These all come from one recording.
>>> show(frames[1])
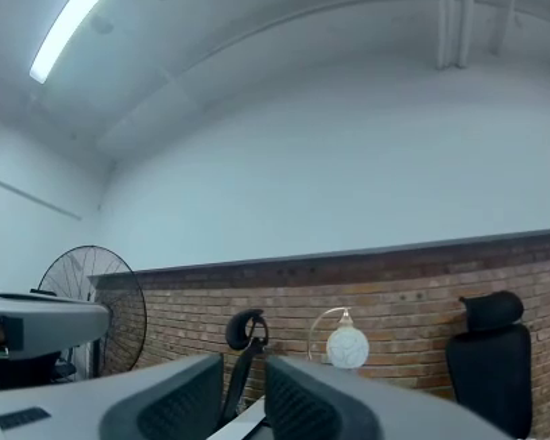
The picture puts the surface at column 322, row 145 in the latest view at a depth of 4.1 ft.
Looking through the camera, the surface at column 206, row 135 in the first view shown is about 5.8 ft away.
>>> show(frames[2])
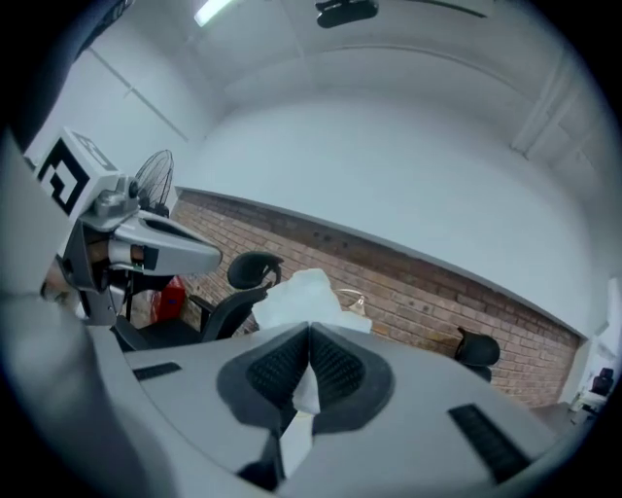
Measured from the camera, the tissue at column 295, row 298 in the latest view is 0.4 ft away.
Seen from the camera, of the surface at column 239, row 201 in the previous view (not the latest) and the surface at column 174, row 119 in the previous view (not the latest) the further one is the surface at column 174, row 119 in the previous view (not the latest).
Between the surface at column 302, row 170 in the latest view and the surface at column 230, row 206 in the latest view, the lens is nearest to the surface at column 302, row 170 in the latest view.
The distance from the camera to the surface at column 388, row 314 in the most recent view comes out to 2.2 ft.
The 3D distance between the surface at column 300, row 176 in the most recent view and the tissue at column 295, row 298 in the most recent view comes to 3.0 ft.
